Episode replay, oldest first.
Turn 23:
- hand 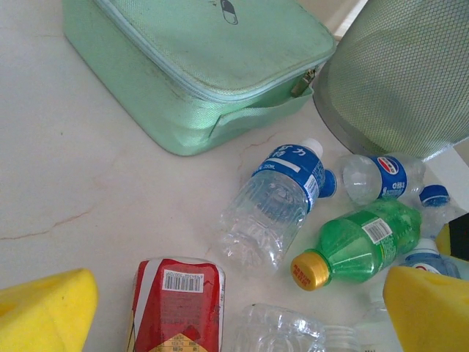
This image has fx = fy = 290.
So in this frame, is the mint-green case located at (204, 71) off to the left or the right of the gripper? Left.
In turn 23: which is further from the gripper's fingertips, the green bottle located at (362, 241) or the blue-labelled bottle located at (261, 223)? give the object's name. The green bottle.
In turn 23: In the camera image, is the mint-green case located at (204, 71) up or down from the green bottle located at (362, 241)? Up.
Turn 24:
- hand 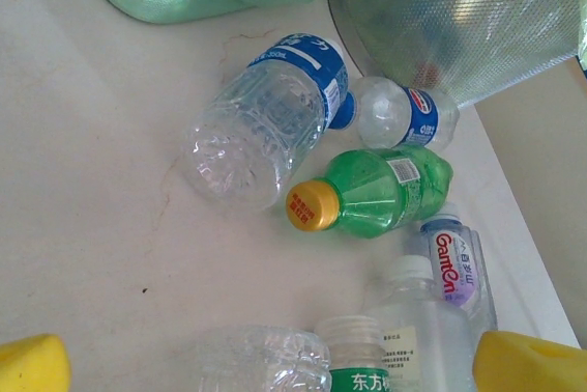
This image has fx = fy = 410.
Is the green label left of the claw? No.
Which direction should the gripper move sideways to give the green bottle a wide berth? Left.
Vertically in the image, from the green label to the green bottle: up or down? Up.
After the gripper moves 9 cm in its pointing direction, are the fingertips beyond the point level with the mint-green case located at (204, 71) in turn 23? No.
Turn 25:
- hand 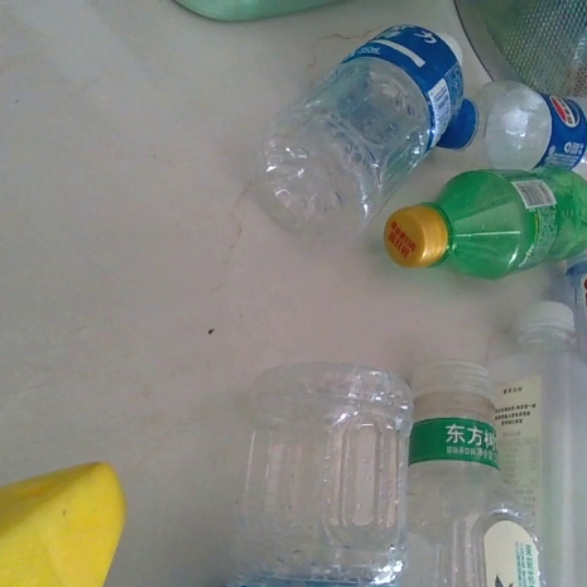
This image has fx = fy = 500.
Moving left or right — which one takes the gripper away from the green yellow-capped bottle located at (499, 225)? Left.
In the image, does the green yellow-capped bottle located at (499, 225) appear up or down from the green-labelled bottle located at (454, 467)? Up.
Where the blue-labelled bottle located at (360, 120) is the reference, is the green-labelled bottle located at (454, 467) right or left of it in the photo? Right.
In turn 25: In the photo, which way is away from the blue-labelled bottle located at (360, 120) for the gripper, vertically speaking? Down.
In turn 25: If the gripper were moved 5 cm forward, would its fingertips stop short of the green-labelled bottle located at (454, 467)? Yes.
